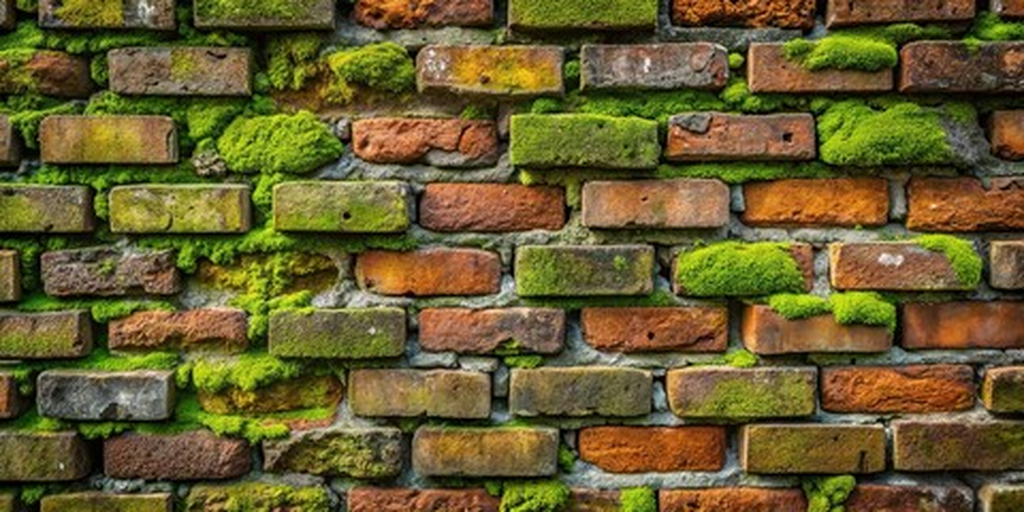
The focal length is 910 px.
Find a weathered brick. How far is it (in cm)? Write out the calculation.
Pixel: (653, 449)
Endpoints: (581, 449), (724, 449)
Size in the image = 724 - 581 = 143 px
Actual size ≈ 21.4 cm
Distance from the camera = focal length × actual size / size in the image = 910 × 21.4 / 143 = 136.2 cm
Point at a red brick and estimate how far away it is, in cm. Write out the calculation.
Pixel: (656, 203)
Endpoints: (583, 205), (728, 203)
Size in the image = √((728 - 583)² + (205 - 203)²) = 145 px
Actual size ≈ 21.3 cm
Distance from the camera = focal length × actual size / size in the image = 910 × 21.3 / 145 = 133.7 cm
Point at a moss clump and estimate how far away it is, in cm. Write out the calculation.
Pixel: (739, 269)
Endpoints: (677, 272), (798, 269)
Size in the image = √((798 - 677)² + (272 - 269)²) = 121 px
Actual size ≈ 17.8 cm
Distance from the camera = focal length × actual size / size in the image = 910 × 17.8 / 121 = 133.9 cm
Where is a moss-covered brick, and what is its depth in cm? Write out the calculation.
Pixel: (583, 141)
Endpoints: (513, 139), (660, 146)
Size in the image = √((660 - 513)² + (146 - 139)²) = 147 px
Actual size ≈ 21.3 cm
Distance from the camera = focal length × actual size / size in the image = 910 × 21.3 / 147 = 131.9 cm
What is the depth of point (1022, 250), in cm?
133.8
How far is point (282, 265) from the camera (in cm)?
136.0
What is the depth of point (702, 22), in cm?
134.7
